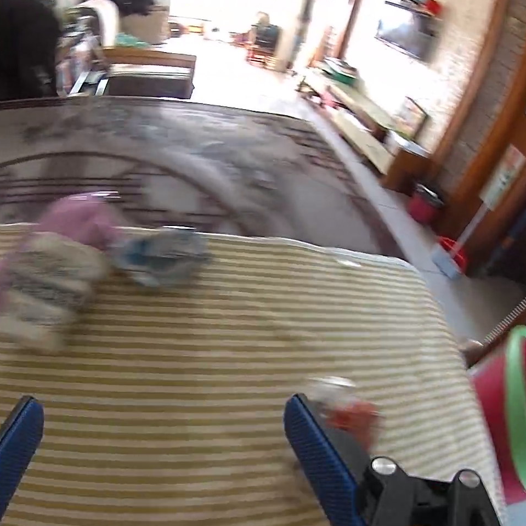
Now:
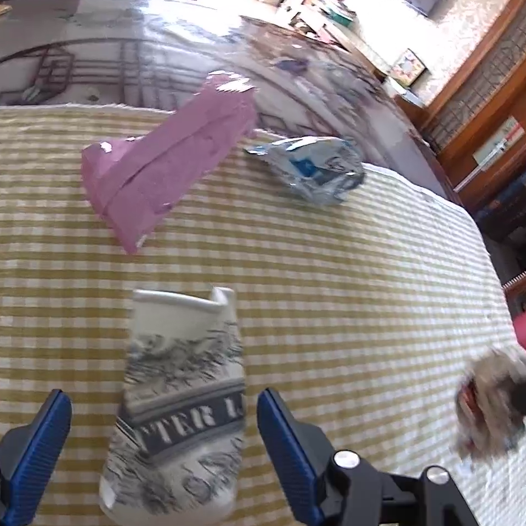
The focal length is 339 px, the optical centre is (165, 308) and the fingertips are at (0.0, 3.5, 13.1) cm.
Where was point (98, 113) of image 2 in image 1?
[10, 230]
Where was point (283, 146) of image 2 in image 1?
[124, 245]
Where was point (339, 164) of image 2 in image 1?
[176, 250]
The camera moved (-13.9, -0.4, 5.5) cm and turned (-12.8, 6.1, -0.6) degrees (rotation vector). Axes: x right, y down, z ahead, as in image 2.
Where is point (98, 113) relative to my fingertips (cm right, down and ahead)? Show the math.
In image 1: (10, 230)
Lens distortion: too large to triangulate
Depth ~ 21.4 cm
Right of the camera ~ -4.9 cm
Down from the camera ~ -14.2 cm
From the fingertips = (right, down, depth) - fingertips = (-4.9, -14.2, 21.4) - (0.0, 3.5, 13.1) = (-4.9, -17.7, 8.3) cm
Is that point where the fingertips would close? no
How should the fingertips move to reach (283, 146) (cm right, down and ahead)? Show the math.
In image 1: (124, 245)
Lens distortion: too large to triangulate
Depth ~ 19.5 cm
Right of the camera ~ 7.8 cm
Down from the camera ~ -10.7 cm
From the fingertips = (right, down, depth) - fingertips = (7.8, -10.7, 19.5) - (0.0, 3.5, 13.1) = (7.8, -14.2, 6.4) cm
Is that point where the fingertips would close? no
